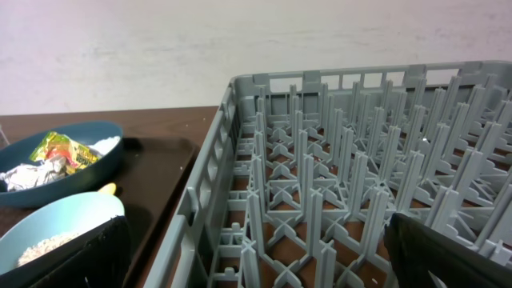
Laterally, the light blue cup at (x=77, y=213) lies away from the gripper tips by 20.6 cm to the left.
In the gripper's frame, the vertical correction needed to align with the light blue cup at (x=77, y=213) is 12.7 cm down.
